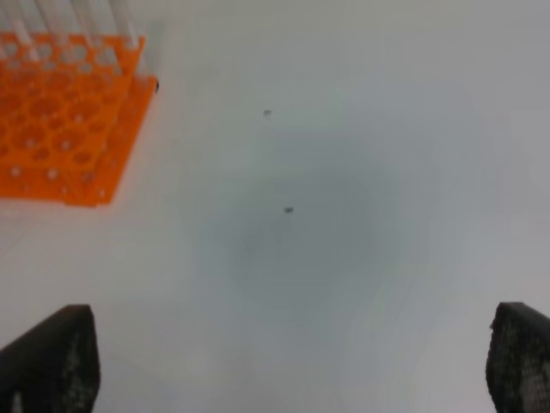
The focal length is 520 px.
Euclidean distance the point at x=324, y=22 to the point at x=388, y=18 (inches):
3
sensor-to-point at x=486, y=96 distance (inches):
21
estimated depth of the point at x=388, y=18 (inches):
24
measured depth of the point at x=473, y=369 (inches):
15
true distance the point at x=93, y=240 to the point at x=61, y=113 (inches):
5
distance from camera to the point at x=232, y=210 (inches):
18
